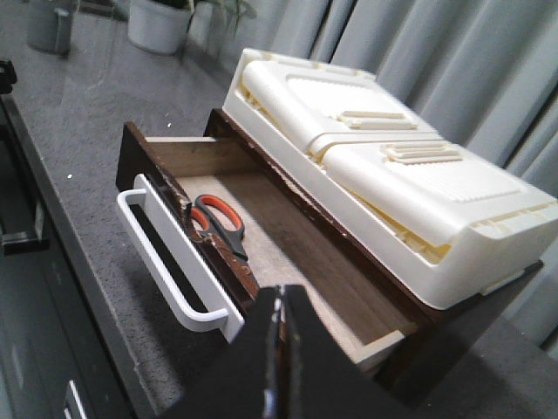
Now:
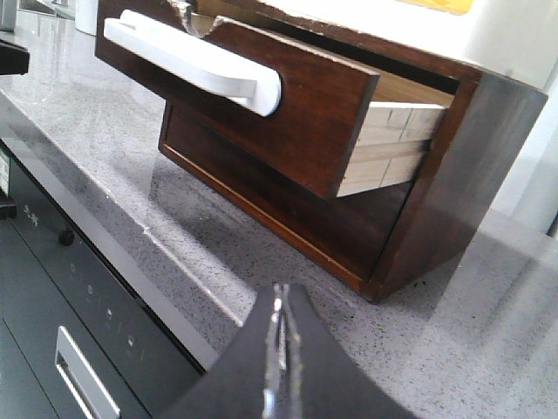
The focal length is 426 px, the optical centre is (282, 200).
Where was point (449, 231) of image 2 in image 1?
[417, 390]
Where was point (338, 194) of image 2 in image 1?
out of view
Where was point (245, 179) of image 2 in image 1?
hidden
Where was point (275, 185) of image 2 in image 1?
hidden
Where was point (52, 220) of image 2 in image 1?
[70, 294]
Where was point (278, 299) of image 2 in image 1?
on the gripper
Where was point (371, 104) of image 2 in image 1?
hidden
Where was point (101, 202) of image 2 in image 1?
[106, 317]
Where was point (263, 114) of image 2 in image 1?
hidden
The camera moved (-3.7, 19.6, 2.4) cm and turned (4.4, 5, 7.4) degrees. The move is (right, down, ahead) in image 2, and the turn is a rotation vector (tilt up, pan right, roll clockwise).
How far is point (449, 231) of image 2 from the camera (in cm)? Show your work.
Match in image 1: (417, 390)
Lens distortion: small
Without the rotation = (417, 390) rotated by (-4.4, -5, -7.4) degrees = (407, 408)
Shift in y = 408 − 231 = 177 px
Pixels from centre = 408 − 200 = 208 px
Depth = (focal length × move down − pixels from centre × move ahead) ÷ shift = (426 × 19.6 − 208 × 2.4) ÷ 177 = (8349.6 − 499.2) ÷ 177 = 7850.4 ÷ 177 = 44.4 cm
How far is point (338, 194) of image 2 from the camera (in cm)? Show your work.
Match in image 1: out of view, so can't triangulate
Depth by eye ≈ 27.1 cm
